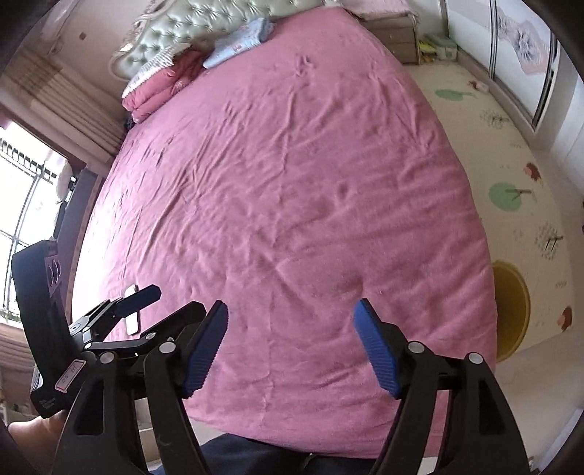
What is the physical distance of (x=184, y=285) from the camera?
48.8 cm

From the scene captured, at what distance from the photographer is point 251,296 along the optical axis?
404 millimetres

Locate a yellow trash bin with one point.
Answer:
[509, 311]

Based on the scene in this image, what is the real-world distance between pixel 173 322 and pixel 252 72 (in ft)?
3.418

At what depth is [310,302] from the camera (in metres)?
0.355

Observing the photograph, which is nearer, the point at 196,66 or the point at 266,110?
the point at 266,110

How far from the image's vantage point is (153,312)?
0.513 m

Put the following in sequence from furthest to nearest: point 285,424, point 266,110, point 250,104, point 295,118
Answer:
1. point 250,104
2. point 266,110
3. point 295,118
4. point 285,424

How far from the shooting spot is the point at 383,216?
356 millimetres

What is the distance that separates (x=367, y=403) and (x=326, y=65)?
90.1 centimetres

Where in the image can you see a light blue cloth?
(240, 42)

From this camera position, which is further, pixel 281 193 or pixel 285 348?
pixel 281 193

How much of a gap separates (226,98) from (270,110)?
1.051 ft

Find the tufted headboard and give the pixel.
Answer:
(204, 22)

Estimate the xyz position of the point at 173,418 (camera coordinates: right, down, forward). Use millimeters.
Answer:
(-33, 49, 43)

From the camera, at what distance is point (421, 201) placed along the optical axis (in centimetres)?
33.7

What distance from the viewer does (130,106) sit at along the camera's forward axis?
114.6 cm

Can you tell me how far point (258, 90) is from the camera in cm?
66.2

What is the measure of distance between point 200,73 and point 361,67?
4.096 ft

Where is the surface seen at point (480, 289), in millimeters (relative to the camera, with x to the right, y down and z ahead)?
(298, 69, 252)

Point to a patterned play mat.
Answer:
(511, 145)
